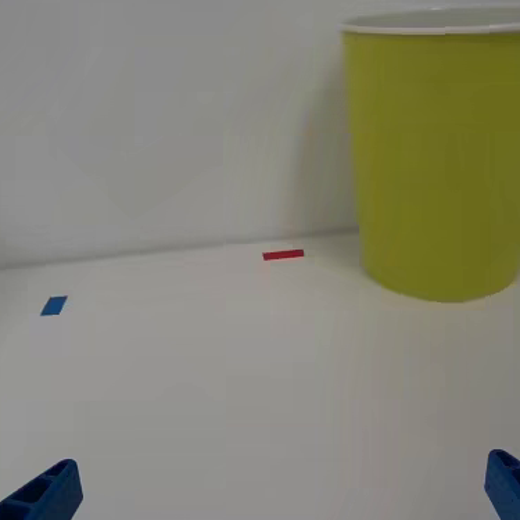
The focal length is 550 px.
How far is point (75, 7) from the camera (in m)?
0.504
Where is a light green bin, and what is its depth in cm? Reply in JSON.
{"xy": [458, 149], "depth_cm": 42.0}
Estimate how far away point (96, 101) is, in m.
0.550
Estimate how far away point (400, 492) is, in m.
0.314
